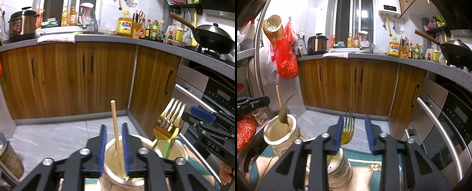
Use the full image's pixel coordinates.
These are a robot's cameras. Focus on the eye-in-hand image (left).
The point at (76, 22) appears at a camera distance of one thousand one hundred eighty-seven millimetres.
The point at (66, 140) appears at a camera distance of nine hundred six millimetres.
The point at (65, 83) appears at a camera distance of nine hundred three millimetres.
The point at (126, 137) appears at a camera distance of ninety-nine millimetres.
The point at (124, 66) appears at a camera distance of one thousand fifteen millimetres.
The point at (27, 51) appears at a camera distance of six hundred seventy millimetres.
Looking through the camera, the point at (44, 157) is about seven hundred fourteen millimetres away.
